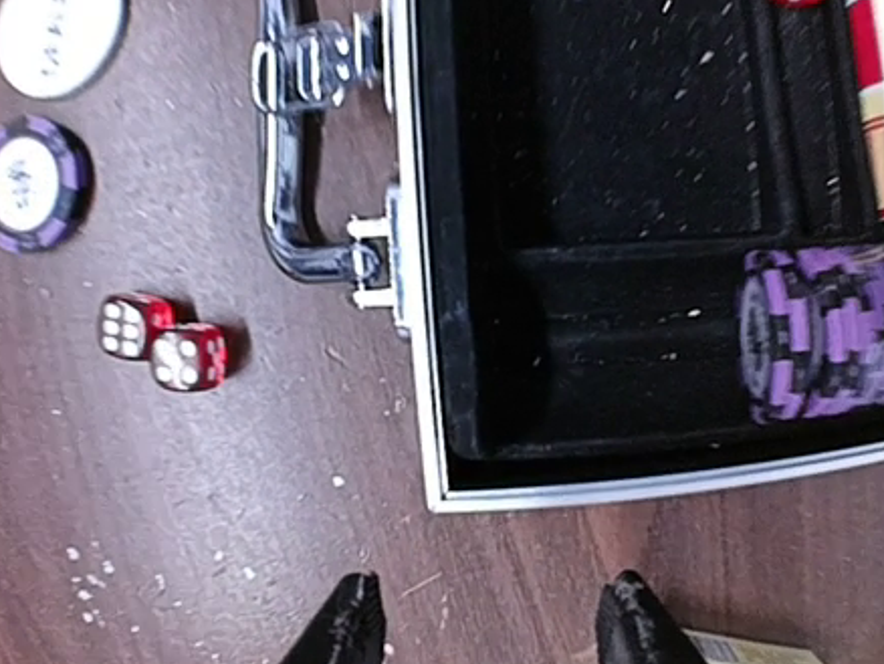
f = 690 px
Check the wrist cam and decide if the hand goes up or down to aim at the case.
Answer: up
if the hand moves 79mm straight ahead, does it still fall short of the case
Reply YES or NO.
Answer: YES.
